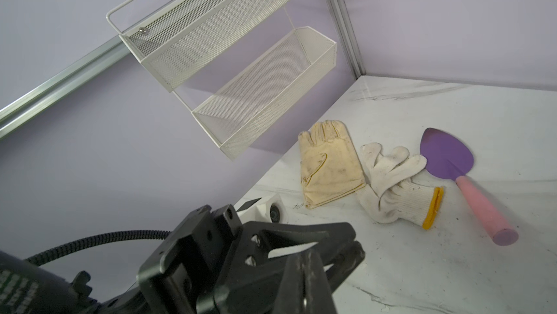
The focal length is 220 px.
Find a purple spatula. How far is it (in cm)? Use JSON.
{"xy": [445, 151], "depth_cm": 38.0}
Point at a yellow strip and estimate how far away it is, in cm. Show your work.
Location: (439, 191)
Opposite edges: (426, 229), (440, 187)
Size in pixels = √((440 - 426)² + (229 - 187)²) = 44 px
Physical size ≈ 6.7 cm
Distance from the camera = focal length · physical size / size in pixels = 220 · 6.7 / 44 = 33.5 cm
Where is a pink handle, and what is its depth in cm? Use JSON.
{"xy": [497, 226], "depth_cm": 25.5}
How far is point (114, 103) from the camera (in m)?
0.425
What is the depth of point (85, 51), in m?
0.383
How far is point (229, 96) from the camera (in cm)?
51.7
